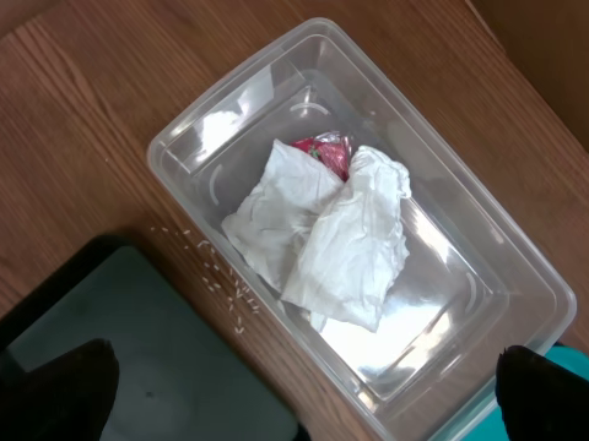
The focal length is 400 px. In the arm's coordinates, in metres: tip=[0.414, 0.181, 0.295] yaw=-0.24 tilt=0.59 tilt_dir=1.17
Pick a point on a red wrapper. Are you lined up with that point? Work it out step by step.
Red wrapper: pixel (328, 146)
Spot straight below the gripper: (276, 296)
Error right in the image ~ 0.048 m
Error up in the image ~ 0.140 m
Image right, in the arm's axes = (cos(yaw), sin(yaw)) = (cos(-0.24), sin(-0.24)) = (0.971, -0.238)
Image up, in the arm's axes = (-sin(yaw), cos(yaw)) = (0.238, 0.971)
Move = error right * image right + error up * image up = 0.048 * (0.971, -0.238) + 0.140 * (0.238, 0.971) = (0.080, 0.125) m
Target = tip + move = (0.414, 0.181) + (0.080, 0.125) = (0.494, 0.306) m
Length of the move = sqrt(0.080**2 + 0.125**2) = 0.148 m
Lined up (within 0.02 m)? 0.148 >= 0.02, so no
